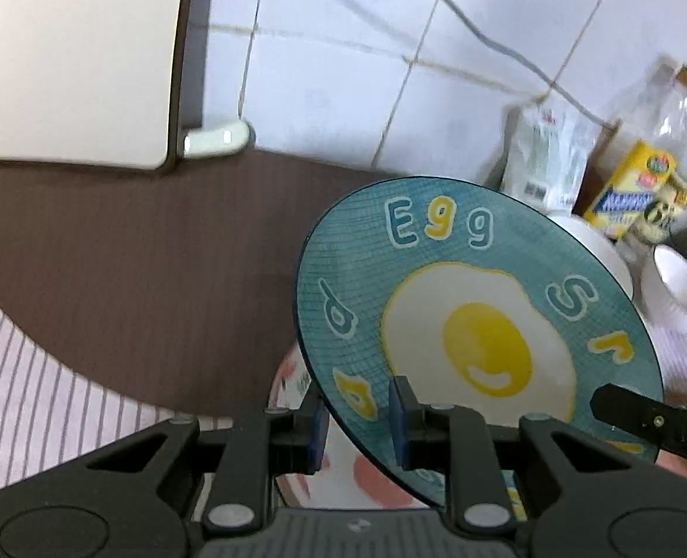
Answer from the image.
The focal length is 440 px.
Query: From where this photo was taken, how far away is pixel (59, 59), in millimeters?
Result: 288 mm
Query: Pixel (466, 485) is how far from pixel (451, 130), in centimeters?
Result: 43.2 cm
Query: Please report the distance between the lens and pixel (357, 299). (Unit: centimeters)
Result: 17.7 cm
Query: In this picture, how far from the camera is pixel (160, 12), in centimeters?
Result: 28.0 cm
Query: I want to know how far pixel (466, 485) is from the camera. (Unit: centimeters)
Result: 6.6 cm
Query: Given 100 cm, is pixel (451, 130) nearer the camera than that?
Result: yes
